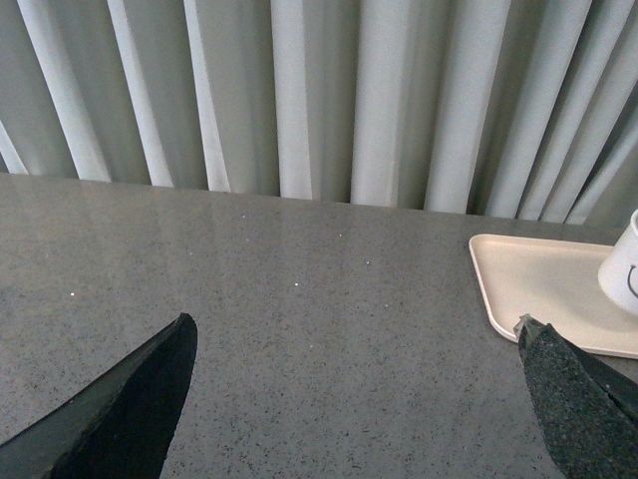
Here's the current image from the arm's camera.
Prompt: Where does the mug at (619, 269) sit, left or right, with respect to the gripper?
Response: right

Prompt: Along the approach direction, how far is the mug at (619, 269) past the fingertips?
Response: 24.7 centimetres

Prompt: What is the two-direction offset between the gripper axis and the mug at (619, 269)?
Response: 28.9 centimetres to the right, then 14.6 centimetres down

